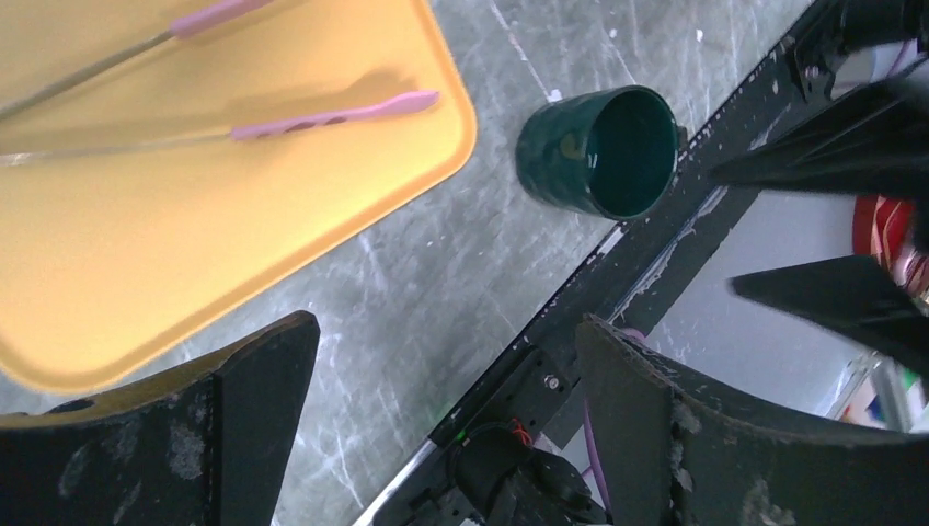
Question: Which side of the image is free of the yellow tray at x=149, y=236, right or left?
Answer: right

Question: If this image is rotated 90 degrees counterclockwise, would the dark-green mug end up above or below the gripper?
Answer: above

